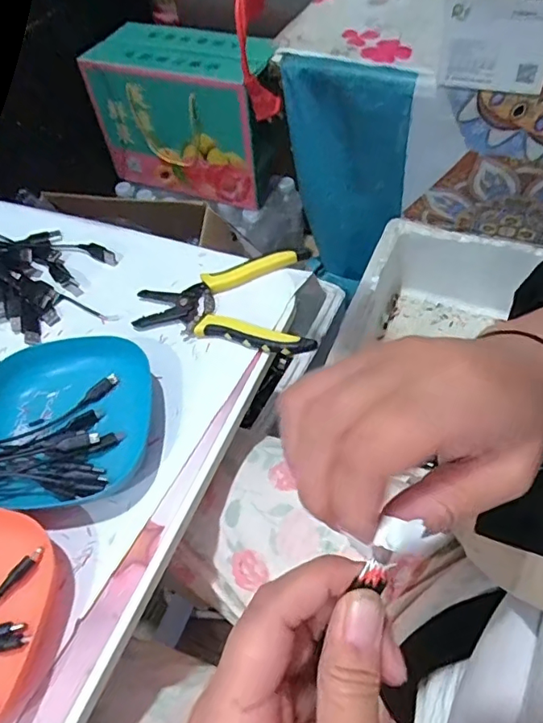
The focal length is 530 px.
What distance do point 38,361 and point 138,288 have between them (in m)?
0.12

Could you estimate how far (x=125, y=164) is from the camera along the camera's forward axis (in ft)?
3.48

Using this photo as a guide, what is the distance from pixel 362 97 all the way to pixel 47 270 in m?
0.45

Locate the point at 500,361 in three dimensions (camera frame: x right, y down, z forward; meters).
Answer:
(0.085, 0.000, 0.195)

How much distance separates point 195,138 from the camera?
0.93 metres

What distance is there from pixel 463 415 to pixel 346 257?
79.7 centimetres

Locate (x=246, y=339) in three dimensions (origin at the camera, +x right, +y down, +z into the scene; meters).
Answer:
(-0.021, -0.019, 0.441)

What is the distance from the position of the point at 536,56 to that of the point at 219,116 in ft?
1.57

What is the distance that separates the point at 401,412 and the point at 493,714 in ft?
0.61

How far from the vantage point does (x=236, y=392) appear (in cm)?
43.0

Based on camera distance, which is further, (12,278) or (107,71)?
(107,71)

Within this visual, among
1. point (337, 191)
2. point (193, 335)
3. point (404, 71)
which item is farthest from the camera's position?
point (337, 191)

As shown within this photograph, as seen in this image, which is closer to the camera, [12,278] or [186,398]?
[186,398]

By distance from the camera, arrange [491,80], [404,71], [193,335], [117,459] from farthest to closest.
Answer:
[404,71]
[491,80]
[193,335]
[117,459]

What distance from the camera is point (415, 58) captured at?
2.195ft

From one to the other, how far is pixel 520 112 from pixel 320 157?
283 millimetres

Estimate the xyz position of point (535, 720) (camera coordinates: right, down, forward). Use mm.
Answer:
(109, 148, 218)

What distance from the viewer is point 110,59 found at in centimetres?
89.5

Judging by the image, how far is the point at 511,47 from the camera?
575mm

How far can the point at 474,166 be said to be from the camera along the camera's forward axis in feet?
2.32

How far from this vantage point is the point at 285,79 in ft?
2.32

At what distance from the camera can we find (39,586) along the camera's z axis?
0.34 metres

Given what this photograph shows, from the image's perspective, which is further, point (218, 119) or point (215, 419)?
point (218, 119)
